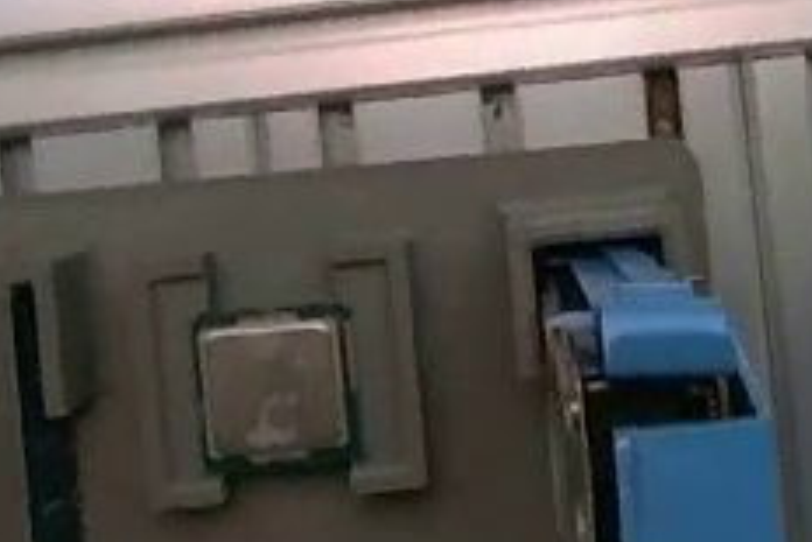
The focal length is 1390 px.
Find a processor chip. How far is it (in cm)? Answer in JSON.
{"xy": [271, 365], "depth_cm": 31.8}
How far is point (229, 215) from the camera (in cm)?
33.0
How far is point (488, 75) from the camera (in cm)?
34.0
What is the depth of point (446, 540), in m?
0.329
